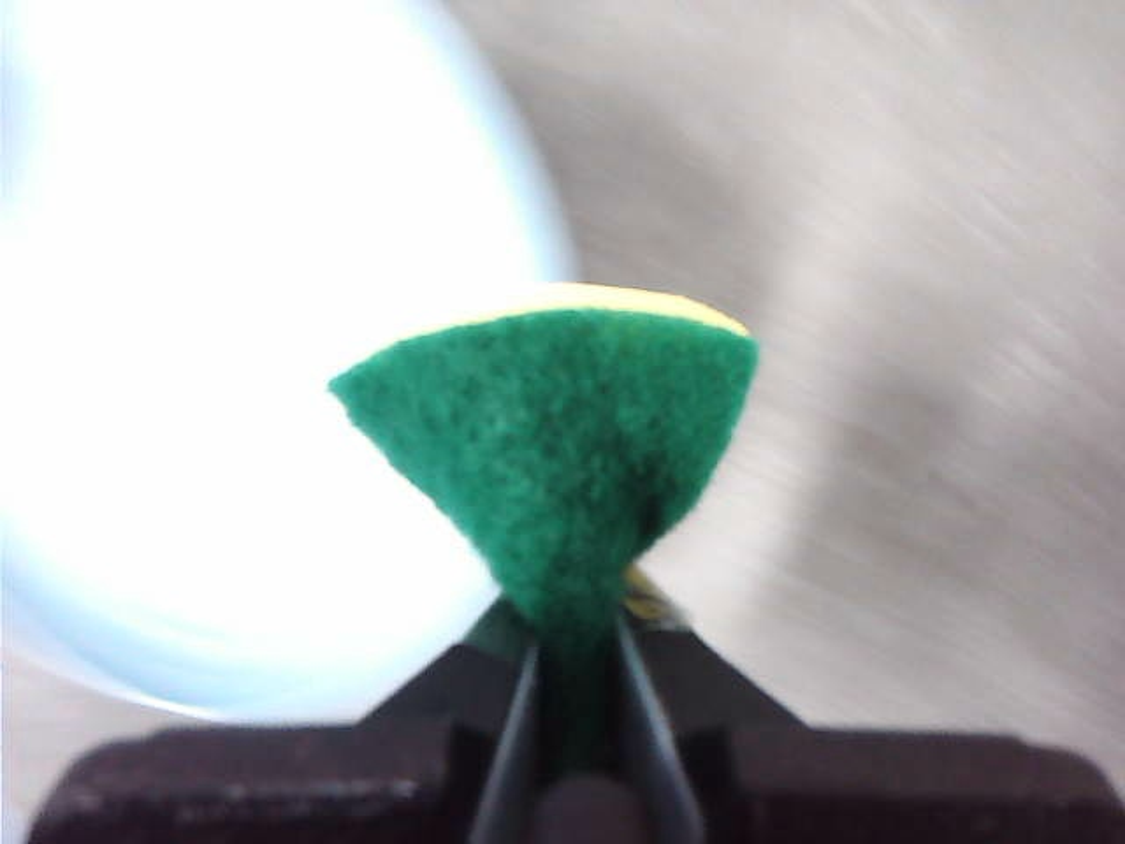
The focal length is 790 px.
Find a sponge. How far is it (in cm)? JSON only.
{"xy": [565, 422], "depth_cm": 9.7}
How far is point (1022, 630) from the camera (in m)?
0.219
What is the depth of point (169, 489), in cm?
25.5
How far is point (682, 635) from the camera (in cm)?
10.2
